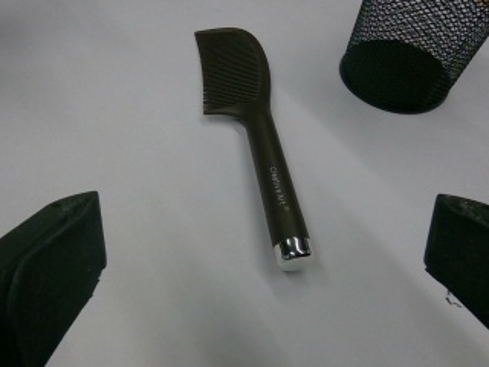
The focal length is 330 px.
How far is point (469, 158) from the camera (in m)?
0.217
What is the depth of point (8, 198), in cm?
19.0
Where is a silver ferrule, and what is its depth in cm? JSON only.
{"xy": [292, 248], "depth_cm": 15.5}
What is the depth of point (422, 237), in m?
0.184
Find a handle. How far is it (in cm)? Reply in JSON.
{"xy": [288, 227], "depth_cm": 16.1}
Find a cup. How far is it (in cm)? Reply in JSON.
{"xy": [417, 38], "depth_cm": 19.6}
